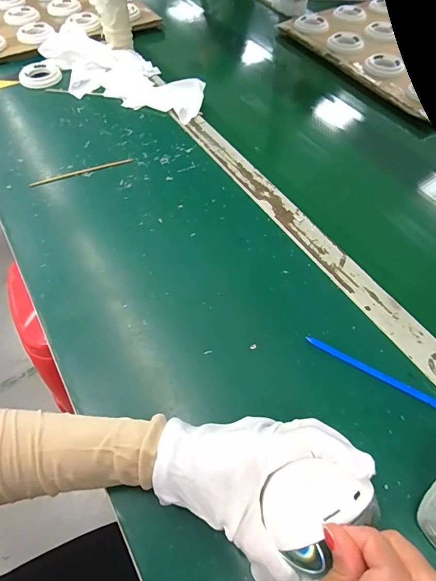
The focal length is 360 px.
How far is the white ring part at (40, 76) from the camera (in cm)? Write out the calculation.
Edges: (18, 81), (60, 70)
True size ≈ 8.0 cm
Size in pixels = √((60 − 18)² + (81 − 70)²) = 43 px
Depth = focal length × true size / size in pixels = 360 × 8.0 / 43 = 67.0 cm
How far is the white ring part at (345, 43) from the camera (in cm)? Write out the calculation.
Edges: (326, 41), (364, 44)
True size ≈ 7.8 cm
Size in pixels = √((364 − 326)² + (44 − 41)²) = 38 px
Depth = focal length × true size / size in pixels = 360 × 7.8 / 38 = 73.9 cm
